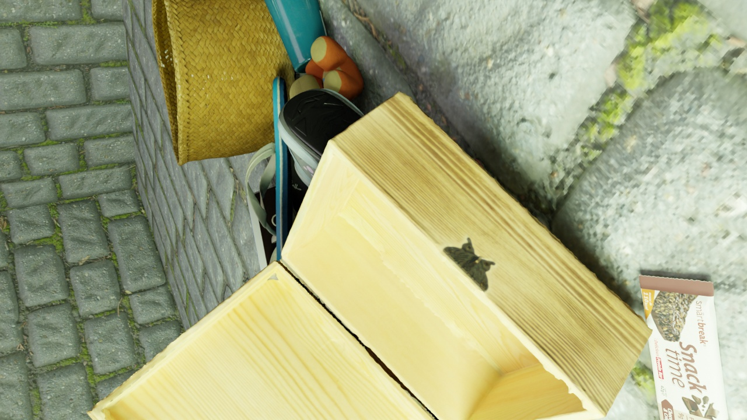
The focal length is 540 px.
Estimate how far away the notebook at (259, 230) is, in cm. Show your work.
Opposite edges: (258, 192), (259, 268)
Real span across the line of sight ≈ 14.6 cm
Apparent span = √((259 - 258)² + (268 - 192)²) = 76 px
Distance from the camera = focal length × real span / apparent span = 540 × 14.6 / 76 = 103.7 cm
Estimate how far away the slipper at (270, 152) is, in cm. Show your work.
Opposite edges: (273, 81), (273, 261)
Real span across the line of sight ≈ 27.4 cm
Apparent span = 261 - 81 = 180 px
Distance from the camera = focal length × real span / apparent span = 540 × 27.4 / 180 = 82.2 cm
